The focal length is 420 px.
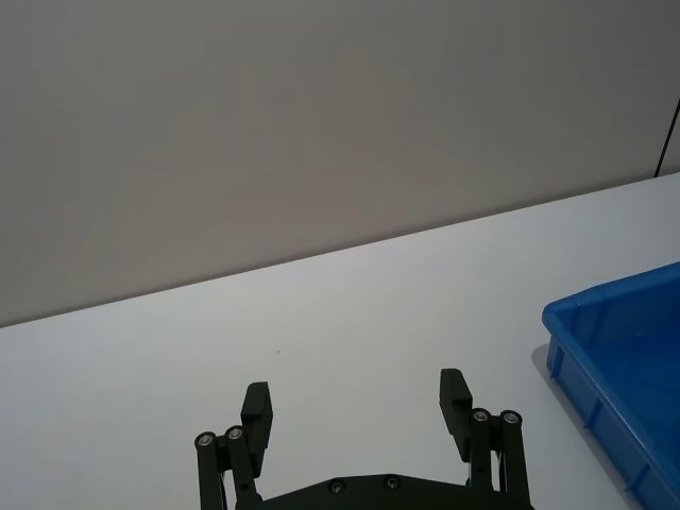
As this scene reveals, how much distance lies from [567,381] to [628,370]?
6.0cm

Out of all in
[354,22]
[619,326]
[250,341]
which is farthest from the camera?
[250,341]

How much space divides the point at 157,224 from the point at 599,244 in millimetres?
501

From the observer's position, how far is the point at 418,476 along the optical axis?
32.3 centimetres

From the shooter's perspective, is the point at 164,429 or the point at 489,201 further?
the point at 489,201

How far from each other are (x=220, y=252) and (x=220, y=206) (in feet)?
0.220

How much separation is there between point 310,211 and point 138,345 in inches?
9.79

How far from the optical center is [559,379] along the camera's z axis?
1.146 feet

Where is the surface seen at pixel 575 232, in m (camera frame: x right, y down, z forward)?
(0.273, -0.020, 0.486)

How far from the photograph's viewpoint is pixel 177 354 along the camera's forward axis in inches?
17.90

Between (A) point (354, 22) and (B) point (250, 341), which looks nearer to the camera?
(A) point (354, 22)

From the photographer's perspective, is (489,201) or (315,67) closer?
(315,67)

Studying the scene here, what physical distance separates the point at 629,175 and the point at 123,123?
1.957ft

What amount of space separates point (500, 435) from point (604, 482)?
22.1cm

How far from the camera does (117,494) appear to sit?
35.5 cm

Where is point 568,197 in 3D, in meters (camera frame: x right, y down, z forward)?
(0.296, -0.068, 0.542)

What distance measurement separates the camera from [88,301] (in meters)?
0.534

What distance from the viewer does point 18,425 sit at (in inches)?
16.60

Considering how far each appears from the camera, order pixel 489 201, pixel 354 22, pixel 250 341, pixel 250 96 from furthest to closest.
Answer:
pixel 489 201 > pixel 250 341 > pixel 250 96 > pixel 354 22

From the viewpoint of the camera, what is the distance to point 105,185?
44.1cm

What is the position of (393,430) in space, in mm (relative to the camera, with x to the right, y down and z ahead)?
(44, 154, 354)

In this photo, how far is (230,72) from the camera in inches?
15.37

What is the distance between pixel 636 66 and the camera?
1.458 feet
